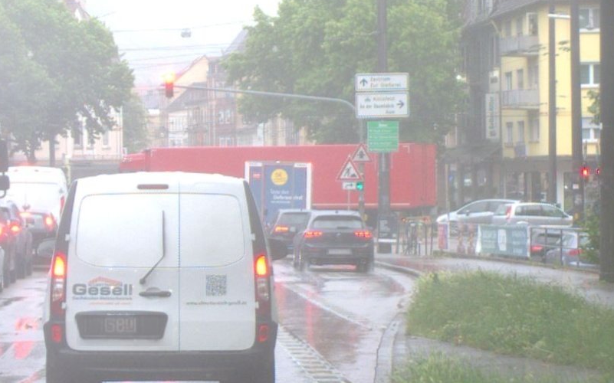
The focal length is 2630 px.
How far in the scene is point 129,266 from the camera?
1915cm

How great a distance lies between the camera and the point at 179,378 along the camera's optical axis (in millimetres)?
19315

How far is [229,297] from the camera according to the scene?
19215mm

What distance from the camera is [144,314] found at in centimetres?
1915

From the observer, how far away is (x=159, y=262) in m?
19.1

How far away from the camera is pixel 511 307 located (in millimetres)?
28868

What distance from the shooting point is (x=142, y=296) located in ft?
62.9

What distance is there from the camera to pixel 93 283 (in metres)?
19.2

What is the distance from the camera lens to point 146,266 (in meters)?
19.1

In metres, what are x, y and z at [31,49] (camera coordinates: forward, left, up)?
(22.18, 2.33, 1.20)
